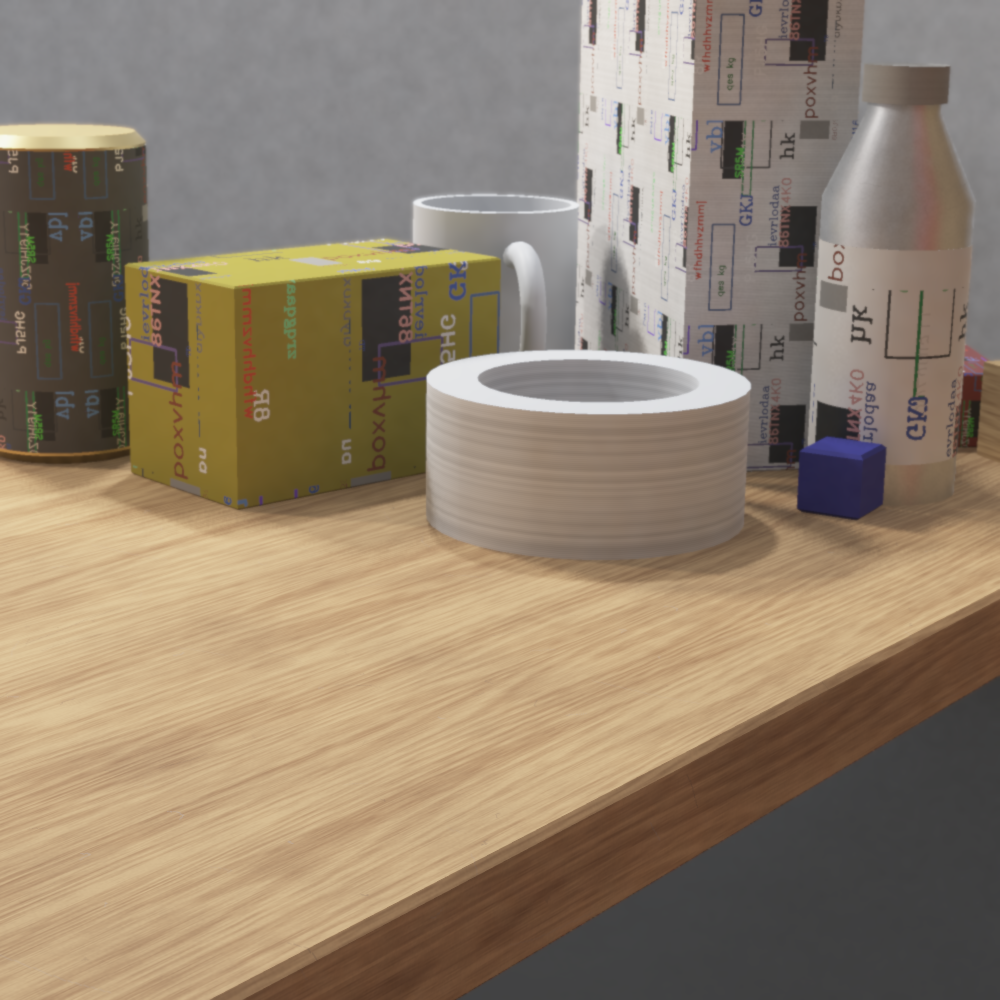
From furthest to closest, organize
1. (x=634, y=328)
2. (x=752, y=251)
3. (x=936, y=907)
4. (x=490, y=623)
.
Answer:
1. (x=936, y=907)
2. (x=634, y=328)
3. (x=752, y=251)
4. (x=490, y=623)

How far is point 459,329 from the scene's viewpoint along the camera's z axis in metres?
0.756

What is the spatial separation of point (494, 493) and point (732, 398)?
0.085 metres

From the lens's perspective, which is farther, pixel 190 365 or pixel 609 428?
pixel 190 365

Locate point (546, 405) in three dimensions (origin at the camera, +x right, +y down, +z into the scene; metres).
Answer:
(0.015, -0.030, 0.650)

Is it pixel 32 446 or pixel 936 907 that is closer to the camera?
pixel 32 446

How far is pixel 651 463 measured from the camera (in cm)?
64.7

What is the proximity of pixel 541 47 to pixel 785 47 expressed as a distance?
12.176 ft

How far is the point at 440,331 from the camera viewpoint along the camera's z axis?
75.0 cm

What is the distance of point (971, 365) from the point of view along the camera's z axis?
825 mm

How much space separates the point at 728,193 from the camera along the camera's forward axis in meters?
0.740

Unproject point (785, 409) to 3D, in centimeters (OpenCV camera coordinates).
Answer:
(10.8, -3.4, 76.6)

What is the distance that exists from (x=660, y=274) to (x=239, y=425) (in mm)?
182

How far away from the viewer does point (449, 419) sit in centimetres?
66.6

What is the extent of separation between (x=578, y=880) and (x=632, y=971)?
4.558ft

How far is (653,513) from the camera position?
65.1 centimetres

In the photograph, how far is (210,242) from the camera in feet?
15.274
